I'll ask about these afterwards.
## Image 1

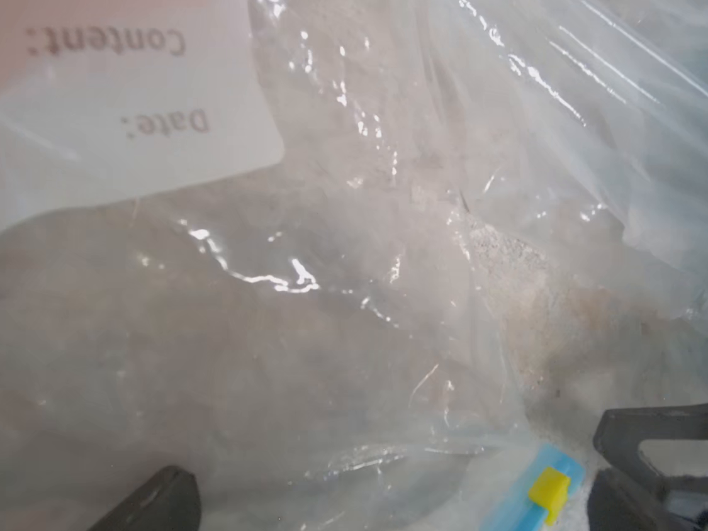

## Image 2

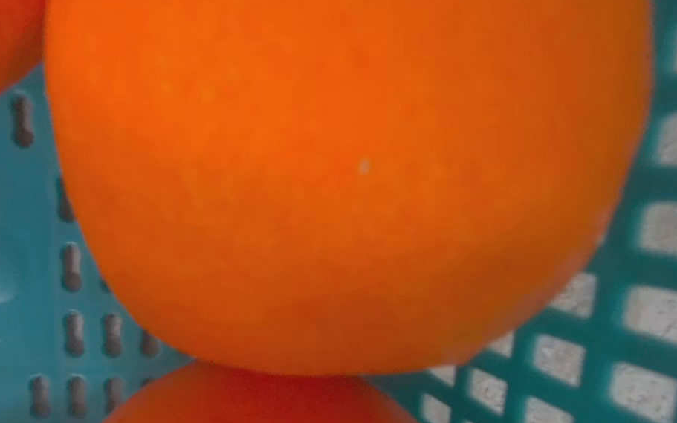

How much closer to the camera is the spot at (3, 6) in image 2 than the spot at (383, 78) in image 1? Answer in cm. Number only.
7.9

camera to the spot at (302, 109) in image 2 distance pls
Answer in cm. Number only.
5.2

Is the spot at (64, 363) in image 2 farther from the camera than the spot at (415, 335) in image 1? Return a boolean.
False

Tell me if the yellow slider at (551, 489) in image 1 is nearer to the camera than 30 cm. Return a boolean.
True

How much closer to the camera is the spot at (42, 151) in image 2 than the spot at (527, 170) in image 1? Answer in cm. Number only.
6.4

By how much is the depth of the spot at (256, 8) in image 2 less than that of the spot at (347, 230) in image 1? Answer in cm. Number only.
7.8

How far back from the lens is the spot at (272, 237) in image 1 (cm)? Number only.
11.9

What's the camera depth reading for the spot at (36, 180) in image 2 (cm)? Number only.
11.1

